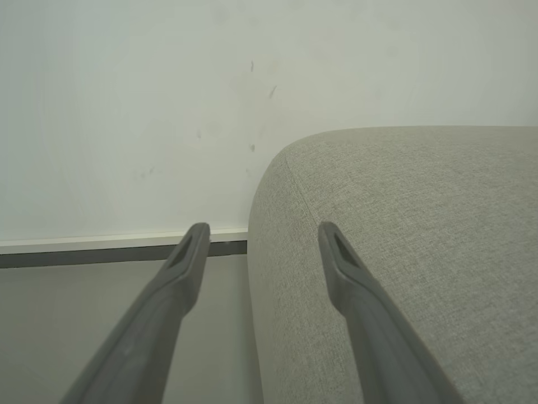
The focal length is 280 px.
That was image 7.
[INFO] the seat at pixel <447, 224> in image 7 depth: 0.162 metres
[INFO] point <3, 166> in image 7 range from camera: 0.445 metres
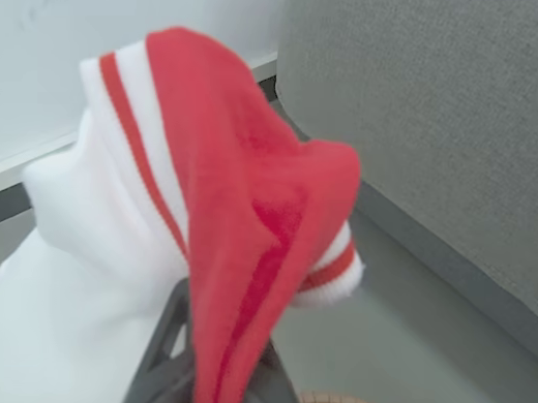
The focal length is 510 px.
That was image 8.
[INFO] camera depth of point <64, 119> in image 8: 0.523 metres
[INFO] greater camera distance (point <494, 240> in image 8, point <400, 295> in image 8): point <400, 295> in image 8
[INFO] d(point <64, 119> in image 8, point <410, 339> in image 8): 0.415 metres
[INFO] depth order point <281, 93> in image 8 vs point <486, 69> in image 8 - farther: point <281, 93> in image 8
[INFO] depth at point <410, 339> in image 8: 0.489 metres
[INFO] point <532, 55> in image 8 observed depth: 0.340 metres
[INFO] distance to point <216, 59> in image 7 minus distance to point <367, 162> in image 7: 0.168 metres
